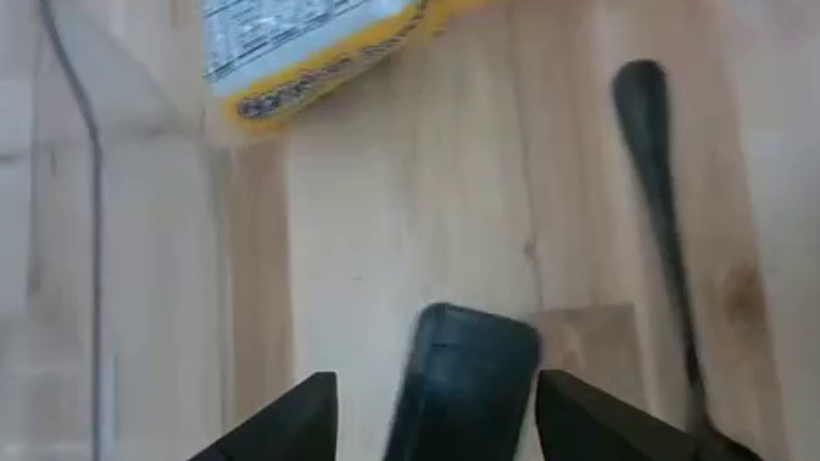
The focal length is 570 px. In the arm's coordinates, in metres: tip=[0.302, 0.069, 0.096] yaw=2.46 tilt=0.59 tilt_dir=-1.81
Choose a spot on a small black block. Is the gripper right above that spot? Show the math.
Small black block: at (459, 432)
Where the gripper would land: (467, 398)
Offset right in the image ≈ -0.002 m
Offset up in the image ≈ -0.008 m
Image right, in the arm's axes = (cos(yaw), sin(yaw)) = (cos(2.46), sin(2.46)) = (-0.777, 0.630)
Image up, in the arm's axes = (-sin(yaw), cos(yaw)) = (-0.630, -0.777)
Move = offset right * image right + offset up * image up = -0.002 * (-0.777, 0.630) + (-0.008) * (-0.630, -0.777) = (0.007, 0.005) m
Target = tip + move = (0.302, 0.069) + (0.007, 0.005) = (0.309, 0.074) m
Length of the move = sqrt(0.007^2 + 0.005^2) = 0.009 m
Lined up (within 0.02 m)? 0.009 < 0.02, so yes
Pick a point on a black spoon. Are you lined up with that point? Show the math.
Black spoon: at (663, 241)
Where the gripper would land: (467, 398)
Offset right in the image ≈ 0.060 m
Offset up in the image ≈ 0.056 m
Image right, in the arm's axes = (cos(yaw), sin(yaw)) = (cos(2.46), sin(2.46)) = (-0.777, 0.630)
Image up, in the arm's axes = (-sin(yaw), cos(yaw)) = (-0.630, -0.777)
Move = offset right * image right + offset up * image up = 0.060 * (-0.777, 0.630) + 0.056 * (-0.630, -0.777) = (-0.082, -0.006) m
Target = tip + move = (0.302, 0.069) + (-0.082, -0.006) = (0.220, 0.063) m
Length of the move = sqrt((-0.082)^2 + (-0.006)^2) = 0.082 m
Lined up (within 0.02 m)? 0.082 >= 0.02, so no
